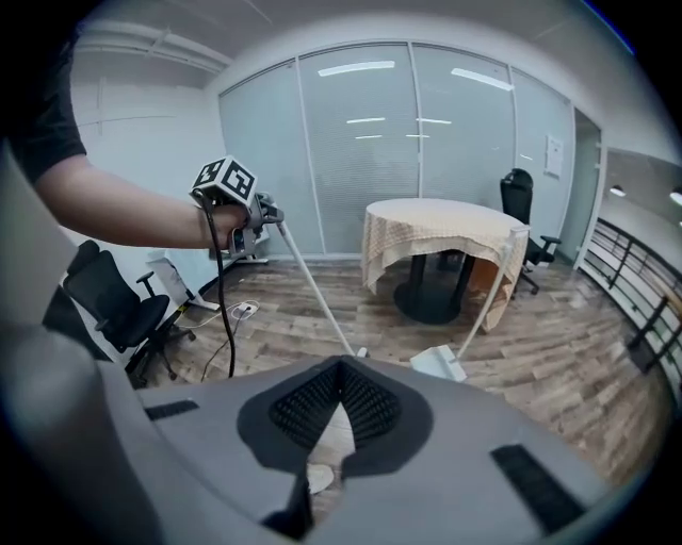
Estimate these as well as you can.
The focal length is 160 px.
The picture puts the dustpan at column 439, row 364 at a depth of 0.77 metres.
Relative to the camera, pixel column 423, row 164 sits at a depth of 1.25 metres.
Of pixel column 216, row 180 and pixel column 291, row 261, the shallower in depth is pixel column 216, row 180.
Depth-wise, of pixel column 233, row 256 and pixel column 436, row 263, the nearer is pixel column 233, row 256.
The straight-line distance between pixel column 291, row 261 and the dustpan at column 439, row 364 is 1.96 metres.
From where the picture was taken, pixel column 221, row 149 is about 1.38 metres away.
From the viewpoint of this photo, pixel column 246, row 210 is 0.22 metres away.
